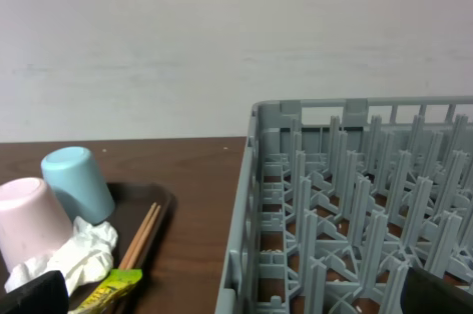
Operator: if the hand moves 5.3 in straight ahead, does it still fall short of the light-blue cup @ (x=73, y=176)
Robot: yep
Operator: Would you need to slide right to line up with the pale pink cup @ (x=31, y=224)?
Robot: nope
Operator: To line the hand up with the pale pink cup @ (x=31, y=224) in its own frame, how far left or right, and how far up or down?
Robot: 7.8 in to the left and 3.8 in down
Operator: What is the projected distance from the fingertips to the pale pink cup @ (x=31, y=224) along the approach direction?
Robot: around 7.5 in
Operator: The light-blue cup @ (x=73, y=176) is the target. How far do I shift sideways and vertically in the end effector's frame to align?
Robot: 7.4 in to the left and 3.1 in down
